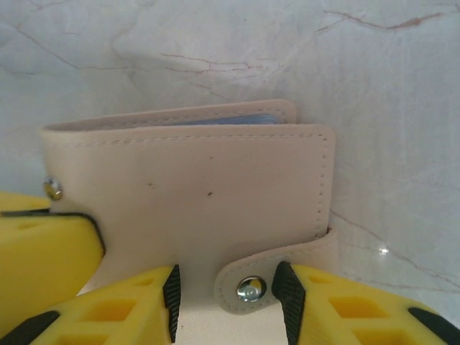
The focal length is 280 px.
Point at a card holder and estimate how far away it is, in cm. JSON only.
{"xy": [210, 199], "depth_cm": 8.4}
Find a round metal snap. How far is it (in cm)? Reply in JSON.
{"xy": [251, 290], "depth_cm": 9.1}
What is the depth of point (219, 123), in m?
0.082
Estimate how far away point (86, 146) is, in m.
0.077
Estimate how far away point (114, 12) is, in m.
0.098
